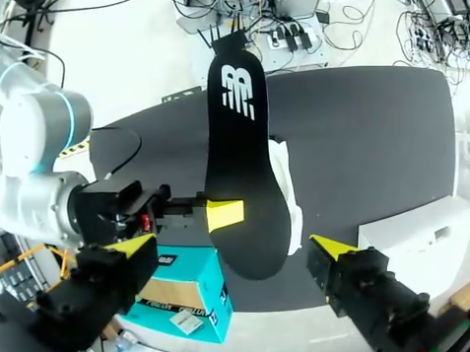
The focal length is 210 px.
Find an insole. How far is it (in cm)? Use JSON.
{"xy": [252, 246], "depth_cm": 21.4}
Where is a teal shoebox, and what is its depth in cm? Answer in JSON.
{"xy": [182, 303], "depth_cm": 63.2}
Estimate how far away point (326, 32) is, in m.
1.01
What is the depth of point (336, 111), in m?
0.43
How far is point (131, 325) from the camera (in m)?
2.02
